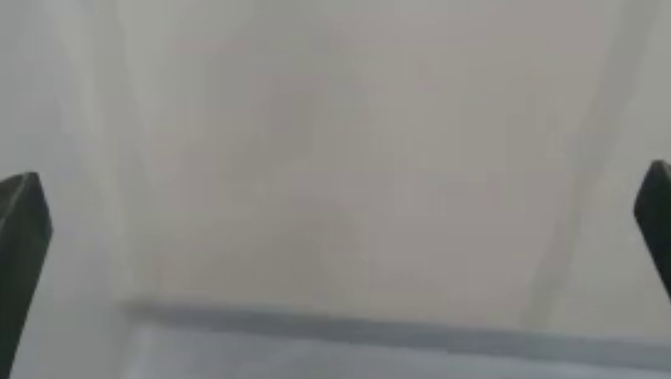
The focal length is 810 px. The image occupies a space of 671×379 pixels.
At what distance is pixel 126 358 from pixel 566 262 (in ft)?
1.540

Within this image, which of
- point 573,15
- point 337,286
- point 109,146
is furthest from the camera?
point 337,286

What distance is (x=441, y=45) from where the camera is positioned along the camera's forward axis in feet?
2.043

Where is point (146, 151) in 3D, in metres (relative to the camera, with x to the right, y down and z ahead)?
(-0.171, -0.034, 0.708)

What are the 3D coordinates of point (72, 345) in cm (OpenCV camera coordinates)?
(-23.7, 14.1, 69.4)

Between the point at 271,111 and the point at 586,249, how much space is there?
329 mm

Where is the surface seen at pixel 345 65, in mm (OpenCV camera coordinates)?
(7, -98, 638)

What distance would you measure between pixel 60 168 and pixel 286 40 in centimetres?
21.4

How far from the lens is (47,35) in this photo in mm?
607

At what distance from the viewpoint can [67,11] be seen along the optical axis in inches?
24.37

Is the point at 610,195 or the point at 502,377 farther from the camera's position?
the point at 502,377

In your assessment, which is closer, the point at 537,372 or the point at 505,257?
the point at 505,257

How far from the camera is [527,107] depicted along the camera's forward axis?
657 millimetres

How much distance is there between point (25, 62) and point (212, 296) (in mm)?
345

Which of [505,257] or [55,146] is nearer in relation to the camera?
[55,146]

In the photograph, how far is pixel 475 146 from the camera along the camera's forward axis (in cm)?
68.6

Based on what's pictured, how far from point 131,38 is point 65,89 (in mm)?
72

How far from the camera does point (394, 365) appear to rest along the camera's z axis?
92.1cm

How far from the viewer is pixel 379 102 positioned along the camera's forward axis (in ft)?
2.165

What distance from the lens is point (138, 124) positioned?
0.688 m

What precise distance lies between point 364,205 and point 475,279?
0.148 meters

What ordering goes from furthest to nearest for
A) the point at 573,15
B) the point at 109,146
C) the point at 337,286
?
the point at 337,286 > the point at 109,146 > the point at 573,15

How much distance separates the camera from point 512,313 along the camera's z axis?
2.729ft
